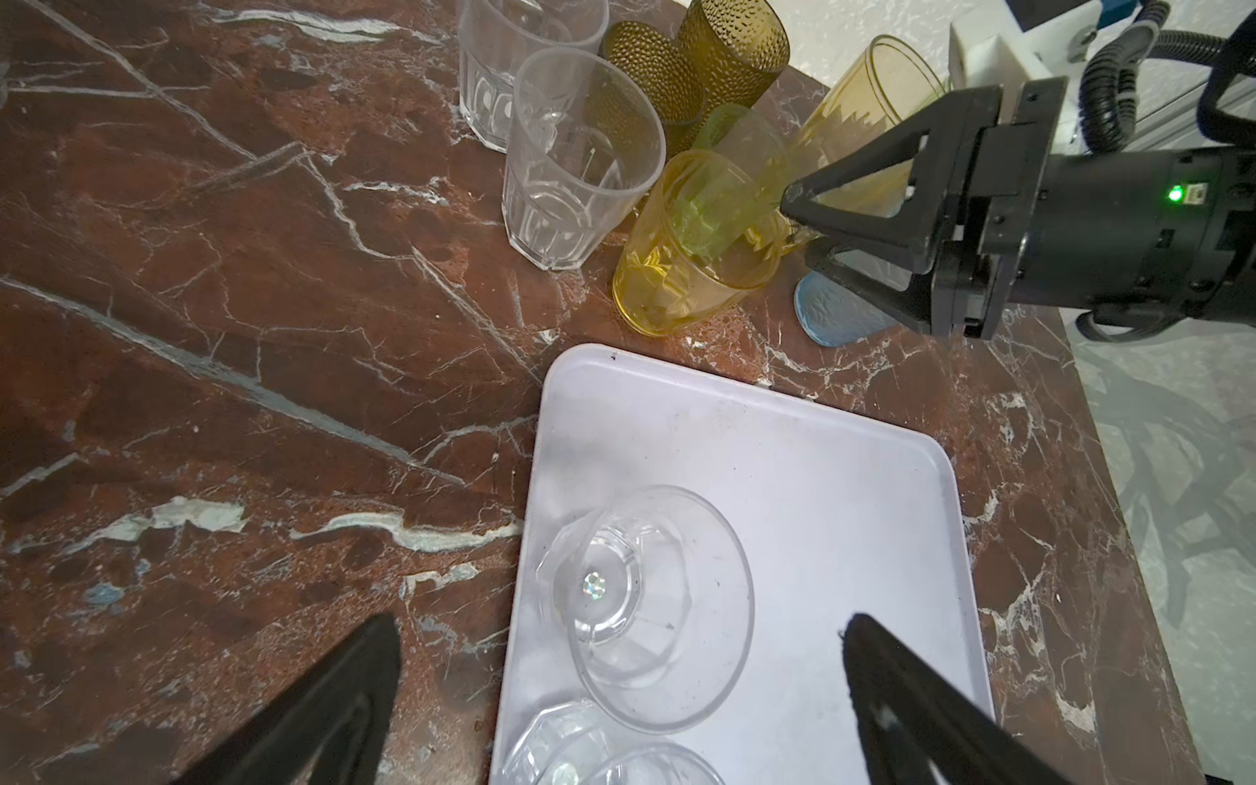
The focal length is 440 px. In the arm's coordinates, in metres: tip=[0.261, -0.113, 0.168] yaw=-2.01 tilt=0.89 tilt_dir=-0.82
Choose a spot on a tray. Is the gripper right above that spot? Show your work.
Tray: pixel (835, 494)
Where the gripper would land: (490, 594)
Gap right in the picture: about 0.257 m
Gap up in the picture: about 0.060 m
Picture right, in the arm's axes = (cos(yaw), sin(yaw)) = (cos(-2.01), sin(-2.01)) = (-0.425, -0.905)
Picture up, in the arm's axes = (-sin(yaw), cos(yaw)) = (0.905, -0.425)
Move = gap right * picture right + gap up * picture up = 0.257 * (-0.425, -0.905) + 0.060 * (0.905, -0.425) = (-0.055, -0.258) m
Goal = tip + move = (0.261, -0.113) + (-0.055, -0.258) = (0.206, -0.371) m
Distance to move = sqrt((-0.055)^2 + (-0.258)^2) = 0.264 m
Lined up (within 0.02 m)? 0.264 >= 0.02, so no
